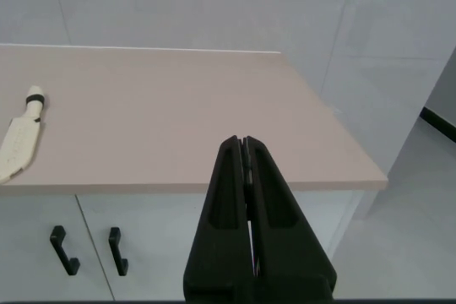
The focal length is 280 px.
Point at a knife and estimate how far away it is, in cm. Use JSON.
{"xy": [17, 150], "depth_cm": 34.8}
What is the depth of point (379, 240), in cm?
121.2
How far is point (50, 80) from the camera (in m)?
0.508
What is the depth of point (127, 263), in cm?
46.8
